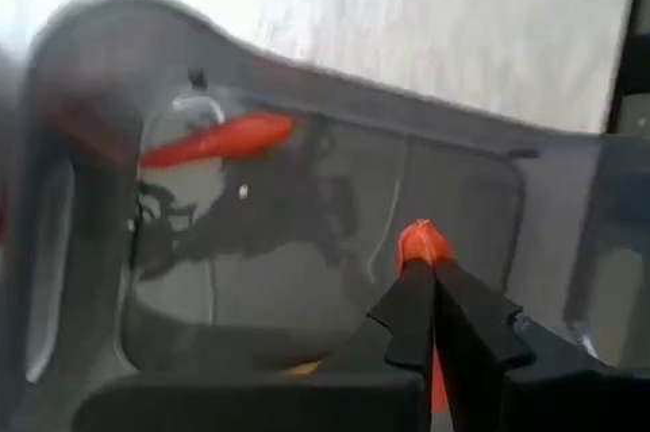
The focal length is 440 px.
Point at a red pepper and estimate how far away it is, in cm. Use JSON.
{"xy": [252, 132], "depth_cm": 17.9}
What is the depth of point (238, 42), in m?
0.179
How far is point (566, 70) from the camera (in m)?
0.238
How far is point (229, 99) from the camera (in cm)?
18.0
